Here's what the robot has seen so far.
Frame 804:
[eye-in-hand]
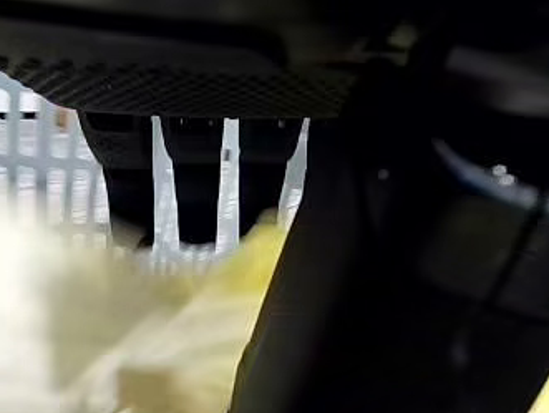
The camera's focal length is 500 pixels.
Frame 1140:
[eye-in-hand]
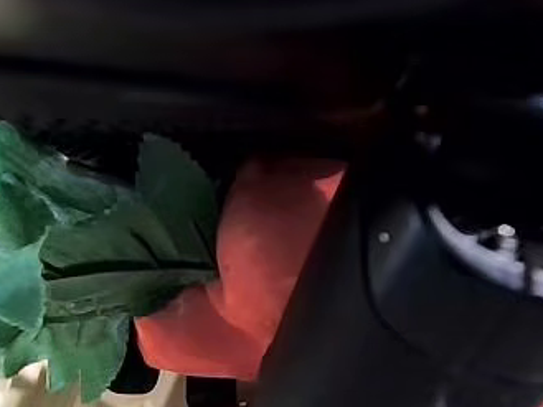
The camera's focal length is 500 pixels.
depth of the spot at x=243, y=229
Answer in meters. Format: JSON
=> {"value_m": 0.078}
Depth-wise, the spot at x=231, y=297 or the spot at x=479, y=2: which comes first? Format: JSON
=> {"value": "spot at x=479, y=2"}
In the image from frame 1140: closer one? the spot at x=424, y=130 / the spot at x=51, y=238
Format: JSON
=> {"value": "spot at x=424, y=130"}
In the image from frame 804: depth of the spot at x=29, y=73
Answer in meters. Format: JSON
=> {"value_m": 0.073}
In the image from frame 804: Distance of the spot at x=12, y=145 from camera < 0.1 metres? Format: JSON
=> {"value": false}
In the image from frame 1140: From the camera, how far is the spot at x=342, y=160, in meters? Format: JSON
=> {"value_m": 0.079}
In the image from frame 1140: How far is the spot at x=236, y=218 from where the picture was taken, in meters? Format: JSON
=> {"value_m": 0.079}
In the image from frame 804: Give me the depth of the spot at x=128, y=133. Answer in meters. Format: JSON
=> {"value_m": 0.133}
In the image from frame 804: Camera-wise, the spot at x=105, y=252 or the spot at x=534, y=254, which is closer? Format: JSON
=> {"value": "spot at x=534, y=254"}
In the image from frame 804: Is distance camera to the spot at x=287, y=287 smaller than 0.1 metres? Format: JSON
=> {"value": true}
